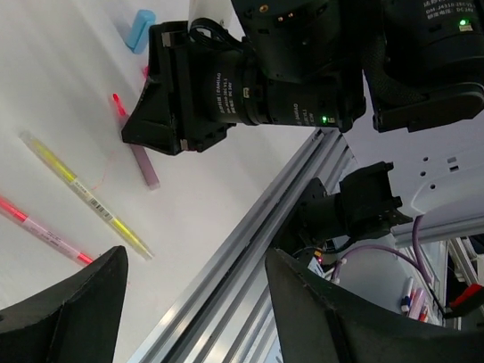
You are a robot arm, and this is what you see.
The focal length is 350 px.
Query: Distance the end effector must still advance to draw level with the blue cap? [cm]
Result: 31.3 cm.
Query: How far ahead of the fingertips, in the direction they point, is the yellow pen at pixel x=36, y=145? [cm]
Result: 14.5 cm.
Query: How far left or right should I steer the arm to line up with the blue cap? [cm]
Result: Left 7.6 cm.
